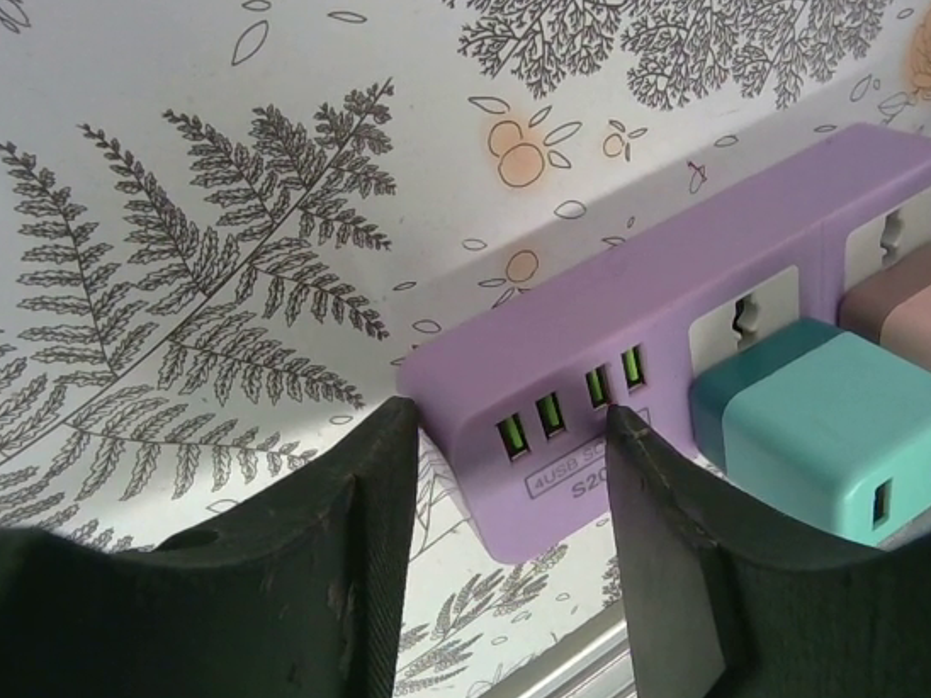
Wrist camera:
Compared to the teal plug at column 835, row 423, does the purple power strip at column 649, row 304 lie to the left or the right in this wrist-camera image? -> left
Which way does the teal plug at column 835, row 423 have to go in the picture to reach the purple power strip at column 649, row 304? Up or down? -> up
